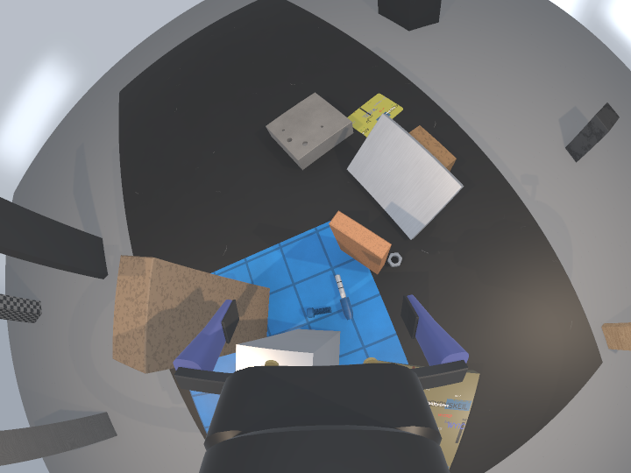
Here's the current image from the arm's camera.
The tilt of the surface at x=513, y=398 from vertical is 90 deg.
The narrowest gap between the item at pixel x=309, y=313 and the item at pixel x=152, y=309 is 5.3 cm.
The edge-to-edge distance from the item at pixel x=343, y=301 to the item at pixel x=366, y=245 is 2.7 cm.
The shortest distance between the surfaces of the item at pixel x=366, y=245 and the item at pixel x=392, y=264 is 0.6 cm.
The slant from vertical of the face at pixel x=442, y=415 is 82 deg.
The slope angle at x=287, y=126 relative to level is 1 deg.
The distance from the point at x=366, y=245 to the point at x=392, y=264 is 10.6 cm.
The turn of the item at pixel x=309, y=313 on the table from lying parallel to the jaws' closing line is 8 deg.
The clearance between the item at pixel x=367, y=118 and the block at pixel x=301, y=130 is 0.5 cm.
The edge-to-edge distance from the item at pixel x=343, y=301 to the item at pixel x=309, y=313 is 1.3 cm.
